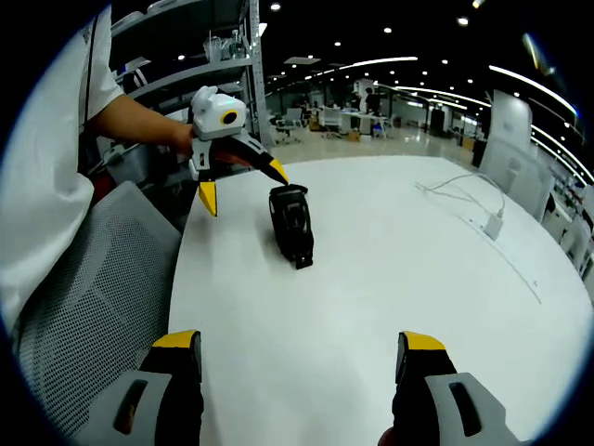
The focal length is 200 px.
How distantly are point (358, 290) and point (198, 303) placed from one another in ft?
0.653

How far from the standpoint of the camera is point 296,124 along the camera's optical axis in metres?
4.369

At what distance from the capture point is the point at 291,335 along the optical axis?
0.590 feet

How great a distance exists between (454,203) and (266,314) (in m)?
0.467

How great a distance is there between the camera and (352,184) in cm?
45.2

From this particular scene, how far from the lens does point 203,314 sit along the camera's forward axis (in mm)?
202

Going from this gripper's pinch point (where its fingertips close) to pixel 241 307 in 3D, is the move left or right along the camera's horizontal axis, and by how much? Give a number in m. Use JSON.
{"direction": "left", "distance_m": 0.070}

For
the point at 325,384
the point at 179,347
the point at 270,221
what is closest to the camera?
the point at 179,347

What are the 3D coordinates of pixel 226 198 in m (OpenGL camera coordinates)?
(-0.177, 0.092, -0.453)

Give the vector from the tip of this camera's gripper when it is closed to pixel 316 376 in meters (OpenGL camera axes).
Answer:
(0.012, -0.065, -0.019)

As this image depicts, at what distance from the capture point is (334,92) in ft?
14.331

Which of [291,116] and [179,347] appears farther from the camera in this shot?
[291,116]

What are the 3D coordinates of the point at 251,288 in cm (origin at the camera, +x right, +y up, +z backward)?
(-5.8, -6.5, -23.4)

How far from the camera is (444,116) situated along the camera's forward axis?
3613 mm

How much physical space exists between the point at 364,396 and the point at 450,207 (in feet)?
1.370

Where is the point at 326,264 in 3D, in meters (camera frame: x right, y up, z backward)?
(0.036, -0.038, -0.260)

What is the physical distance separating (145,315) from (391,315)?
314 mm

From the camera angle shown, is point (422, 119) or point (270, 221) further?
point (422, 119)

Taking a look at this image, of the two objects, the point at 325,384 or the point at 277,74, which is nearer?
the point at 325,384

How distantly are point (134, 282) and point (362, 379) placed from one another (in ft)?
1.010

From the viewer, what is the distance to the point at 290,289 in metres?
0.229

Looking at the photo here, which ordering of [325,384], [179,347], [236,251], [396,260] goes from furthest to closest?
1. [236,251]
2. [396,260]
3. [325,384]
4. [179,347]

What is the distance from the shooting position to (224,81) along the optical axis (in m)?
1.051

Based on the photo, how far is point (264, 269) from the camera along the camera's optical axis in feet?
0.851

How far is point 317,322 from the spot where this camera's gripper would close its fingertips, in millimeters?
72

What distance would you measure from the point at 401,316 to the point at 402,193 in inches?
12.24

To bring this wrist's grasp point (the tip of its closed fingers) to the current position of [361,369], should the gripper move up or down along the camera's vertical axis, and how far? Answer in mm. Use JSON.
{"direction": "down", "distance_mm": 62}
